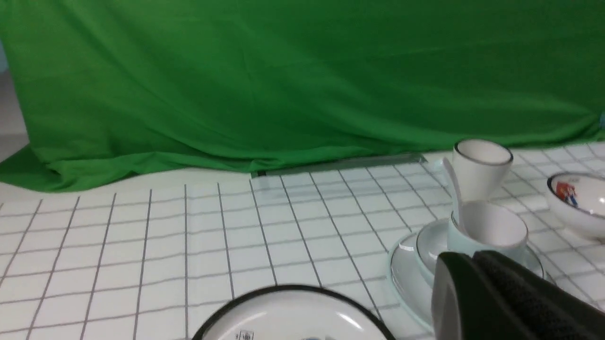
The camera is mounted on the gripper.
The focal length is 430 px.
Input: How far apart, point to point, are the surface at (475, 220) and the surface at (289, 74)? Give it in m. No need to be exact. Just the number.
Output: 0.34
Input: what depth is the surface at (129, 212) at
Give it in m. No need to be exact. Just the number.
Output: 0.56
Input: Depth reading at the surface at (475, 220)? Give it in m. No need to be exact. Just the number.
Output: 0.46
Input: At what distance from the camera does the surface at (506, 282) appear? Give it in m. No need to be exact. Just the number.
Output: 0.10
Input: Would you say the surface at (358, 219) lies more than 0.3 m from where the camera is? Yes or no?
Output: Yes.
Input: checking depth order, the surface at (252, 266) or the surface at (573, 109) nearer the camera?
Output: surface at (252, 266)
